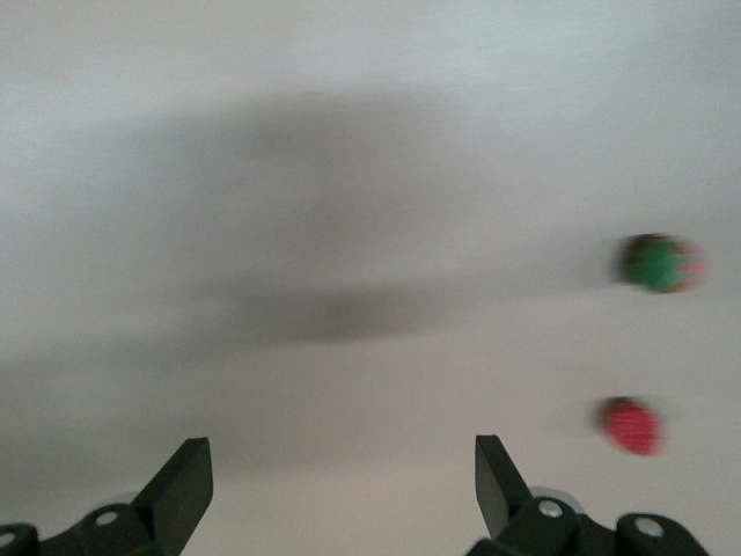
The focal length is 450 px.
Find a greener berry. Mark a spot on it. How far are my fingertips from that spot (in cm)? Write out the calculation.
Where the fingertips would meet: pixel (343, 443), depth ~ 16.4 cm
Greener berry: pixel (661, 262), depth ~ 23.4 cm
Forward = object depth - fingertip depth = 23.4 - 16.4 = 7.0 cm
Right of the fingertips ~ 16.2 cm
Down from the fingertips ~ -6.9 cm
Total distance = sqrt(forward**2 + right**2 + down**2) = sqrt(7.0**2 + 16.2**2 + (-6.9)**2) = 18.9 cm
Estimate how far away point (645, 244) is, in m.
0.247
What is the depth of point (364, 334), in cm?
29.0
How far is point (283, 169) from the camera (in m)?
0.253
